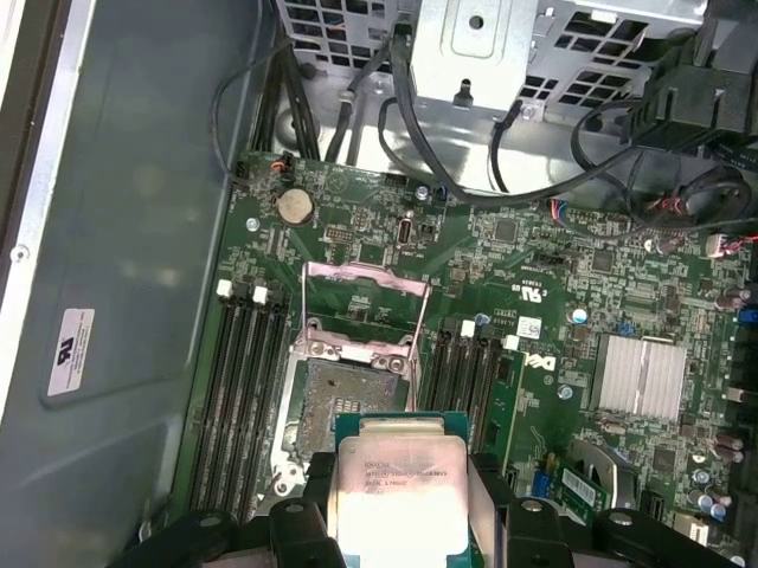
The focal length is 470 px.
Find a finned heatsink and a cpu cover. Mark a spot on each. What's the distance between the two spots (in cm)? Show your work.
Finned heatsink: at (640, 375), depth: about 25.6 cm
Cpu cover: at (370, 276), depth: about 26.8 cm
Gap across the image: about 15.8 cm
Depth gap = 26.8 - 25.6 = 1.2 cm
Straight-line distance = sqrt(gap across the image^2 + depth gap^2) = sqrt(15.8^2 + 1.2^2) = 15.8 cm
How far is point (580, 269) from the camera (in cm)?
27.0
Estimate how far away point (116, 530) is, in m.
0.225
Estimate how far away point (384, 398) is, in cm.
26.5
